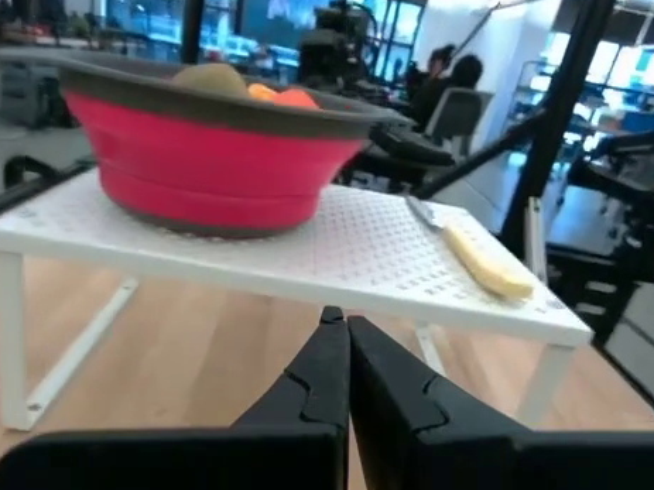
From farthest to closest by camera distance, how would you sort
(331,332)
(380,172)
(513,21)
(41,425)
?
(513,21)
(380,172)
(41,425)
(331,332)

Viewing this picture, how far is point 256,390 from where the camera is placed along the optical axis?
34.3cm

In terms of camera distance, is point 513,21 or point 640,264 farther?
point 513,21

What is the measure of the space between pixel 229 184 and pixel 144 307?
24.1 centimetres

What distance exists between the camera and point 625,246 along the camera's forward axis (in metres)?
0.84

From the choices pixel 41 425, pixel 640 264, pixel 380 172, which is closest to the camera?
pixel 41 425

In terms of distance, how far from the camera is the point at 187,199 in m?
0.23

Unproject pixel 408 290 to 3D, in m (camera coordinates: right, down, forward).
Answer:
(0.042, 0.024, 0.240)

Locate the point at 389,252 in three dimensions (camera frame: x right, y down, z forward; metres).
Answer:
(0.038, 0.004, 0.287)

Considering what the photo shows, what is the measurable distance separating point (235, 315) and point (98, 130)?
9.79 inches

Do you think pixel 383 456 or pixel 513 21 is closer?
pixel 383 456

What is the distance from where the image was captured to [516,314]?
24.4 centimetres

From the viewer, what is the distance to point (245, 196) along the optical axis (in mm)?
234

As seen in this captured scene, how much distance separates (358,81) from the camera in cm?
62.8

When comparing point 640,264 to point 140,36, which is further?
point 140,36

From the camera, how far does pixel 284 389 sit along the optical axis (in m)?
0.07

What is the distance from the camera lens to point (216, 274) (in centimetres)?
22.3

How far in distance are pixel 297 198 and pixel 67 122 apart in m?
5.06

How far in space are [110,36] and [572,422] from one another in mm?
5345

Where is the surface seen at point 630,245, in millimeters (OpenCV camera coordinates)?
(533, 0, 832)

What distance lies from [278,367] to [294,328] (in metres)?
0.06

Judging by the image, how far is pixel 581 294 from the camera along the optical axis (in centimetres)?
81.4

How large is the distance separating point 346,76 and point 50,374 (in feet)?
1.62
